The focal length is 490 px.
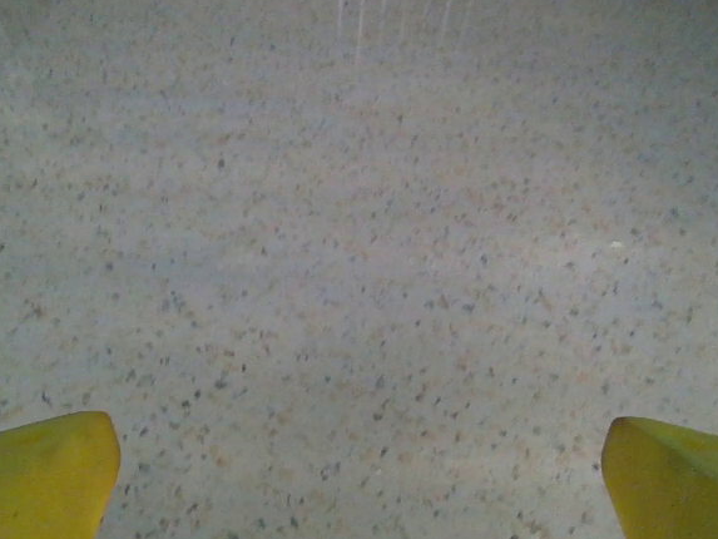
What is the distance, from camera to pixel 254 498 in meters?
0.141

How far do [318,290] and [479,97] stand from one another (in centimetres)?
15.7

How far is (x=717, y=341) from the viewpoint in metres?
0.184

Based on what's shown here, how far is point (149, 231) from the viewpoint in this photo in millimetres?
198

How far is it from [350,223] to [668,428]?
0.144 m

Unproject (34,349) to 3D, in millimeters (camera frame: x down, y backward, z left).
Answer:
(27, -164, 111)

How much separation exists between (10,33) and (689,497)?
0.375m

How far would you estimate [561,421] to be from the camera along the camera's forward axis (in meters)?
0.161

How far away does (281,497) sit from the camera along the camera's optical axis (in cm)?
14.2

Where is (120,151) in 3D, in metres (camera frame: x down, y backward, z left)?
(-0.056, -0.226, 0.112)

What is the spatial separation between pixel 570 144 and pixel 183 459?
22.7cm

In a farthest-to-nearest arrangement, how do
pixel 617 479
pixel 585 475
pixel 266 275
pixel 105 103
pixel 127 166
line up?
pixel 105 103
pixel 127 166
pixel 266 275
pixel 585 475
pixel 617 479

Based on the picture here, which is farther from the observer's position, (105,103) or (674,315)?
(105,103)

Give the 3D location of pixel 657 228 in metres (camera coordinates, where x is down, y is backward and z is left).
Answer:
(-0.018, -0.218, -0.133)

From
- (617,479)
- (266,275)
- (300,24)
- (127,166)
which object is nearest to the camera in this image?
(617,479)

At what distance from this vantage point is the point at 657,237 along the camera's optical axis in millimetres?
215

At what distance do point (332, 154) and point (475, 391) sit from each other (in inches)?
5.08

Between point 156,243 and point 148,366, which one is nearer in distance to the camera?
point 148,366

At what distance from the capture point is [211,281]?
18.5cm

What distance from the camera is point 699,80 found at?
0.295 metres

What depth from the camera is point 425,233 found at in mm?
207

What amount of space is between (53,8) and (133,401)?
284 mm
